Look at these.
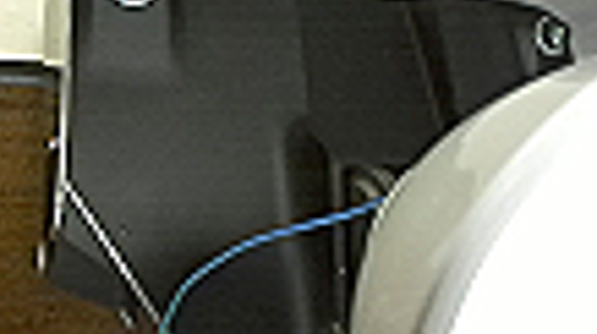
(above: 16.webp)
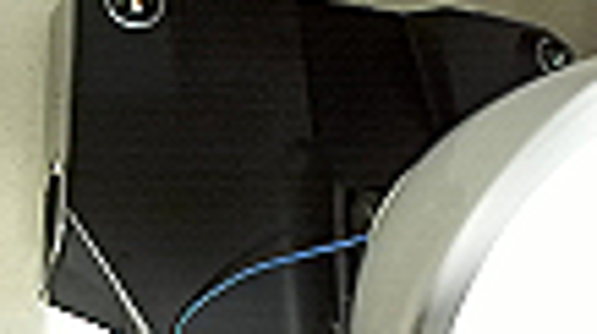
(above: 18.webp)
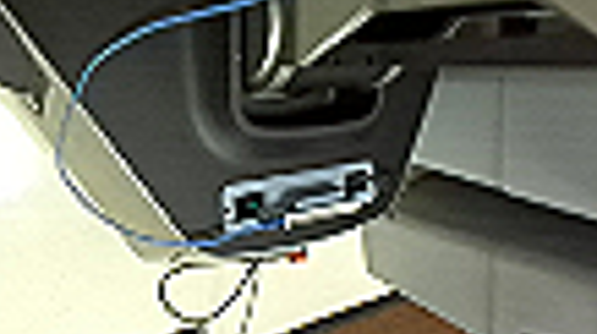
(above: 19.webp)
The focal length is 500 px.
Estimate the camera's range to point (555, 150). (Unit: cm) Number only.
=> 78
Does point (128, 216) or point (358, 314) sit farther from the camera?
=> point (358, 314)
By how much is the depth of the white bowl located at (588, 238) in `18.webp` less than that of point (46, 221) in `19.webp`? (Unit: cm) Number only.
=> 60
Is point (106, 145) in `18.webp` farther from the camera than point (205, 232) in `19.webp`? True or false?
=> false
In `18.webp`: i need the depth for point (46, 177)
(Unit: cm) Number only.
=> 66
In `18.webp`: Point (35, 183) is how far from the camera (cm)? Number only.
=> 66
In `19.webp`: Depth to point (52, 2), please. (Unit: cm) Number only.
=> 41
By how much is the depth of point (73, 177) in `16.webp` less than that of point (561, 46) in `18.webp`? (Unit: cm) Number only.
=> 27
